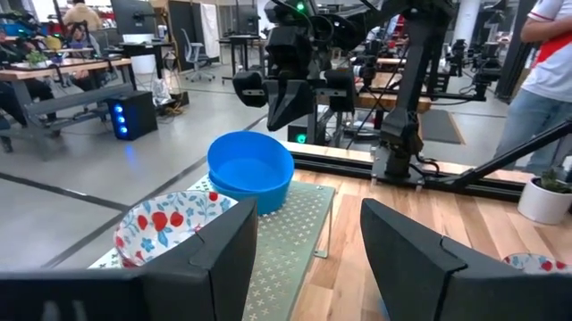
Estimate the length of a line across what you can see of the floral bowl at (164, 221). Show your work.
Actual span: about 10.7 cm
Edge pixels: (116, 248), (213, 192)
Span in the image = sqrt((213 - 116)^2 + (248 - 192)^2) = 112 px
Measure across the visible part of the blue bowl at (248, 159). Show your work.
Actual span: about 12.0 cm
Edge pixels: (207, 161), (293, 161)
Span in the image = 293 - 207 = 86 px
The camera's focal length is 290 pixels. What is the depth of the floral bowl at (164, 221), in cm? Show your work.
Depth = focal length * actual span / span in the image = 290 * 10.7 / 112 = 27.7 cm
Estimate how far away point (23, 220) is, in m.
2.023
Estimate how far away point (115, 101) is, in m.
3.279
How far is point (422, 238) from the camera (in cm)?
7.4
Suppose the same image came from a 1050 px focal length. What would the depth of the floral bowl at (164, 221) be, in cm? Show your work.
Depth = focal length * actual span / span in the image = 1050 * 10.7 / 112 = 100.3 cm
